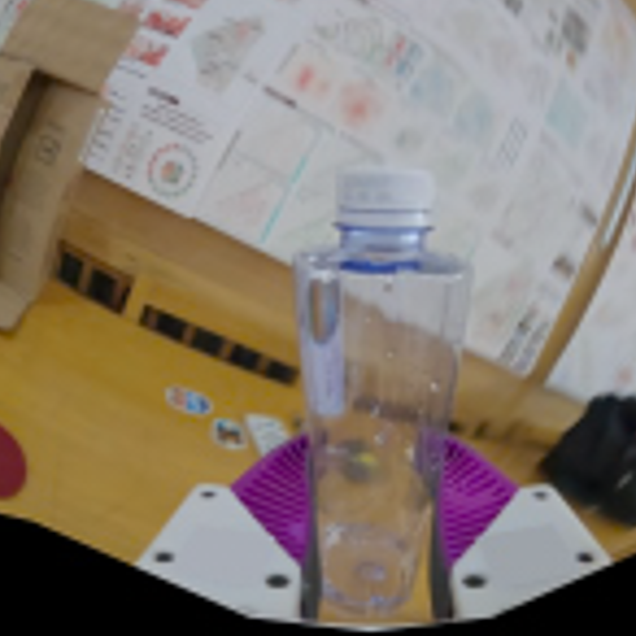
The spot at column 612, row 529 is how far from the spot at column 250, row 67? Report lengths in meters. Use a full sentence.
The direct distance between the spot at column 250, row 67 and the spot at column 612, row 529 works out to 1.218 metres.

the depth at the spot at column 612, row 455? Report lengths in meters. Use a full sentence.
The camera sees the spot at column 612, row 455 at a depth of 0.611 metres.

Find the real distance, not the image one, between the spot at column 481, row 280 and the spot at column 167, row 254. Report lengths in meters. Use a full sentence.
The estimated distance from the spot at column 167, row 254 to the spot at column 481, row 280 is 0.603 metres.

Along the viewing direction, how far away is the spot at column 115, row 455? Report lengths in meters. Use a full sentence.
The spot at column 115, row 455 appears at a camera distance of 0.322 metres.

